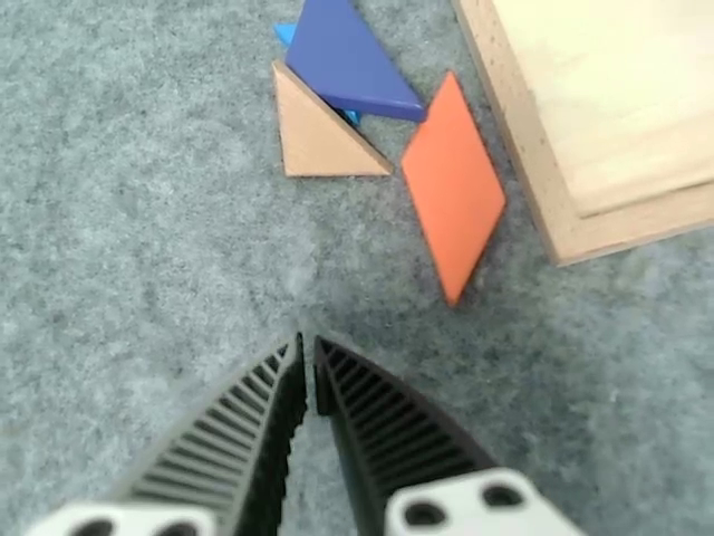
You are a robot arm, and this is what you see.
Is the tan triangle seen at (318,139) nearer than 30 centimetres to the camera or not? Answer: yep
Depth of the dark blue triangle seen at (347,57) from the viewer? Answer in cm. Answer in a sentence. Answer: The depth of the dark blue triangle seen at (347,57) is 15.6 centimetres.
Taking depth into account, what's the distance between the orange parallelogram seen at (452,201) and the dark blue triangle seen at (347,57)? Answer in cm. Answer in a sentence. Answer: The segment joining the orange parallelogram seen at (452,201) and the dark blue triangle seen at (347,57) has a length of 5.6 centimetres.
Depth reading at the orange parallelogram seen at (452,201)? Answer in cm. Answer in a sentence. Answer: The estimated depth of the orange parallelogram seen at (452,201) from the camera is 14.1 centimetres.
